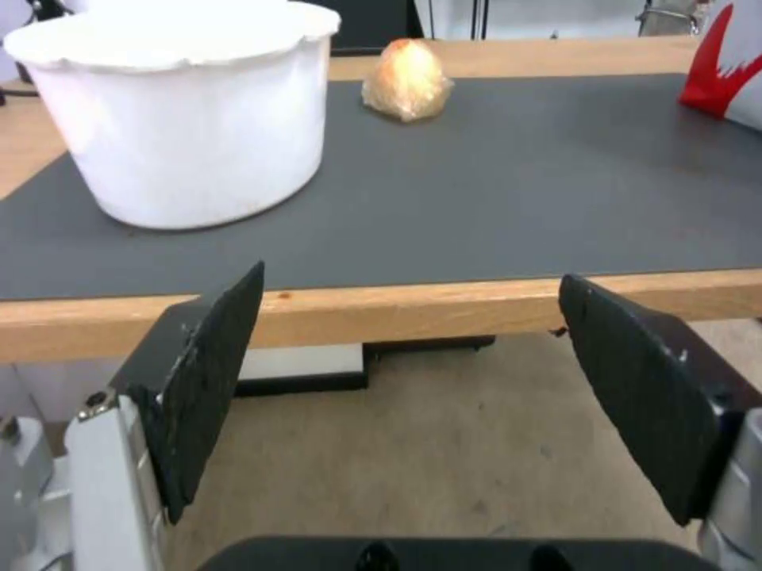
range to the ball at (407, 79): 418 mm
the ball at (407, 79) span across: 83 mm
